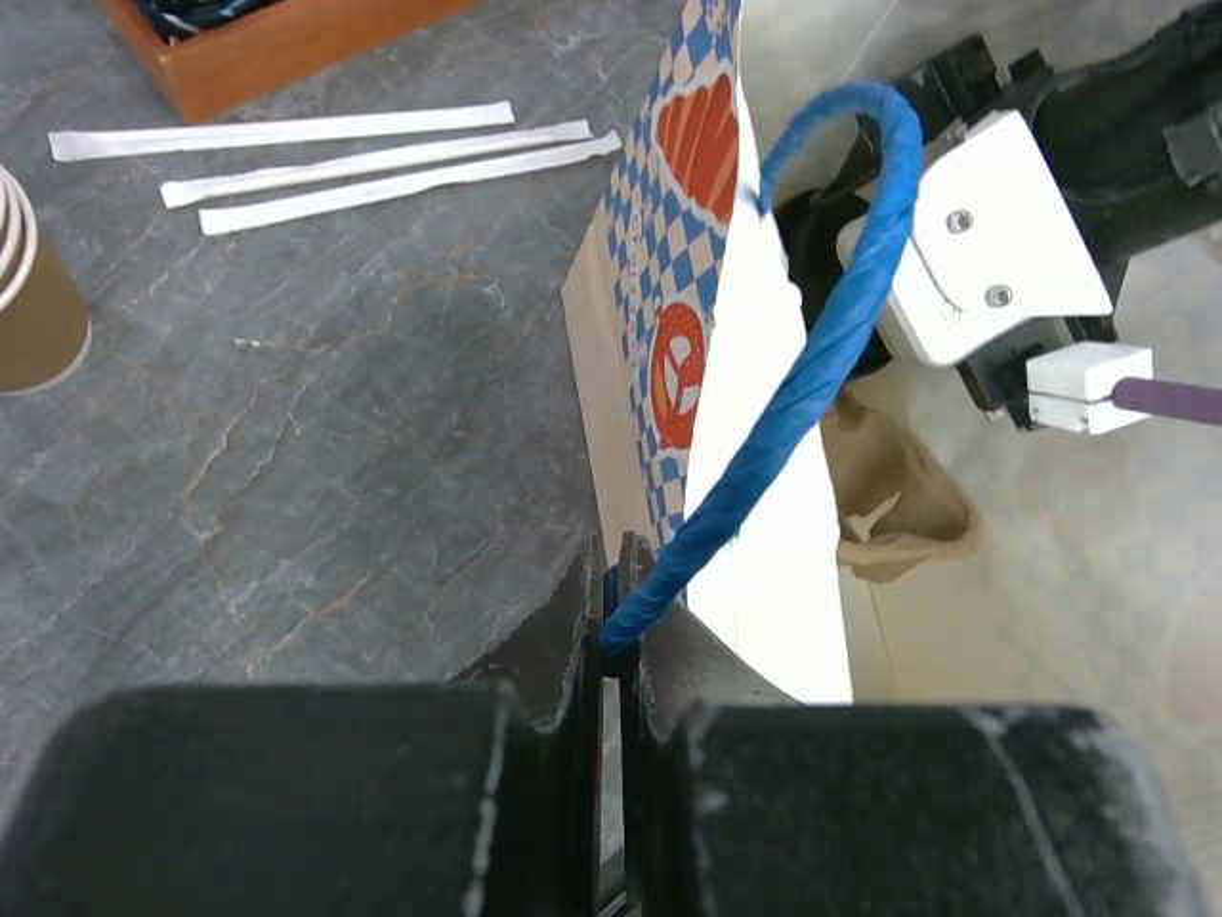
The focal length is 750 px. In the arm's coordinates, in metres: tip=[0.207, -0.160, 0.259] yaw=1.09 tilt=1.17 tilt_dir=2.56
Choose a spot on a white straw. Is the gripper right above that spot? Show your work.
White straw: at (69, 144)
Going straight down, the gripper lands at: (613, 554)
Offset right in the image ≈ -0.234 m
Offset up in the image ≈ 0.239 m
Image right, in the arm's axes = (cos(yaw), sin(yaw)) = (cos(1.09), sin(1.09)) = (0.462, 0.887)
Image up, in the arm's axes = (-sin(yaw), cos(yaw)) = (-0.887, 0.462)
Move = offset right × image right + offset up × image up = -0.234 × (0.462, 0.887) + 0.239 × (-0.887, 0.462) = (-0.320, -0.097) m
Target = tip + move = (0.207, -0.160) + (-0.320, -0.097) = (-0.113, -0.257) m
Distance to move = √((-0.320)² + (-0.097)²) = 0.334 m
Lined up (within 0.02 m)? 0.334 ≥ 0.02, so no
